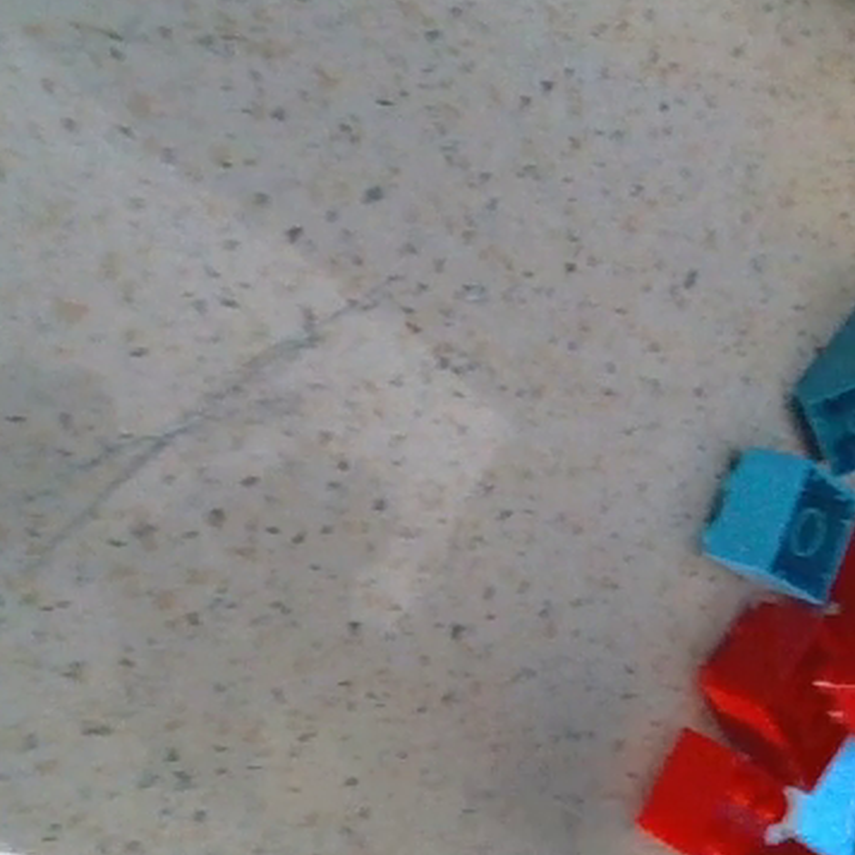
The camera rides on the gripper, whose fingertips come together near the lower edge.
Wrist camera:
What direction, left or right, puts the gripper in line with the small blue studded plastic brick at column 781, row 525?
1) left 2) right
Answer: 2)
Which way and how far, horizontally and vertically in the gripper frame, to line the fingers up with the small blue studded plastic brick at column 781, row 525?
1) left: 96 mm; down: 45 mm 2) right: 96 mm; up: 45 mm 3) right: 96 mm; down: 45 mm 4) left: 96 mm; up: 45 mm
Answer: 3)
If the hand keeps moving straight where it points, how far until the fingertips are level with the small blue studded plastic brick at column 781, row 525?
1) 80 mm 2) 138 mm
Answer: 2)
